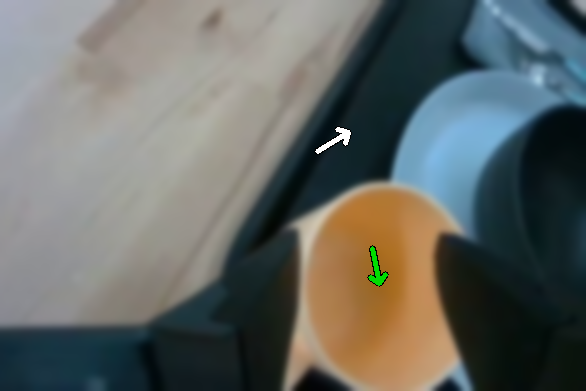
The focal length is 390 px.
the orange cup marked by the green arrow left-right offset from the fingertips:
right by 0.017 metres
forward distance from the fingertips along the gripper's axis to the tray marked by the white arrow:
0.177 metres
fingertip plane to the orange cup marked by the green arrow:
0.100 metres
